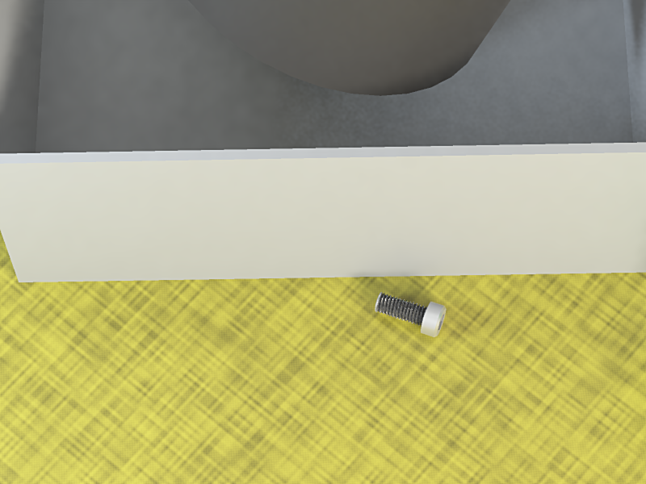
I'd like to know the distance between the point at (260, 31) and the bolt near (413, 313).
Options: 25cm | 38cm | 16cm
Answer: 16cm
the camera and the bolt near (413, 313) more than 50cm apart?
Options: Yes | No
Answer: Yes
How far away from the viewer does the point at (589, 175) sit?
Options: 471cm | 101cm | 218cm
Answer: 101cm
Estimate the camera's range to the point at (260, 31).
Options: 65cm | 100cm
Answer: 100cm
i need the depth for the point at (18, 85)
Options: 108cm | 202cm | 377cm | 58cm
Answer: 108cm
For this image, determine the depth of the point at (398, 140).
Options: 487cm | 54cm | 234cm | 113cm
Answer: 113cm
Less than 70cm from the camera: is that where the point at (131, 264) is?
Options: No | Yes
Answer: No
